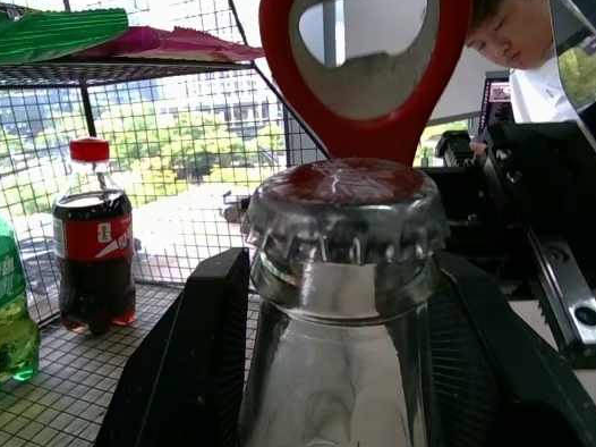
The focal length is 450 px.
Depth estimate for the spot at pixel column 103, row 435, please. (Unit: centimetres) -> around 5.8 cm
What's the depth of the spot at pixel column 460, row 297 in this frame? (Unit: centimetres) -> around 7.5 cm
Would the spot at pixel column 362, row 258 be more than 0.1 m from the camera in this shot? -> nope
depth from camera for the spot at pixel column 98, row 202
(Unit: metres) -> around 0.346 m
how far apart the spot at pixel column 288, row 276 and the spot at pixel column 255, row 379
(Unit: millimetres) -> around 22 mm
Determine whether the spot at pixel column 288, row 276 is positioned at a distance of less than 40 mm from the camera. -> nope
